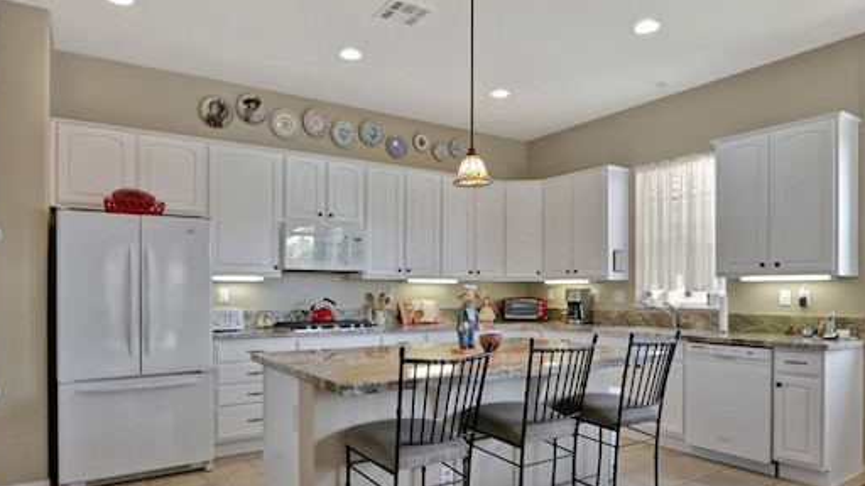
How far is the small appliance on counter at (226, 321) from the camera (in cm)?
456.2
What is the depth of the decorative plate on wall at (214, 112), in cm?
488.3
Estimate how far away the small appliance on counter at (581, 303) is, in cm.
595.3
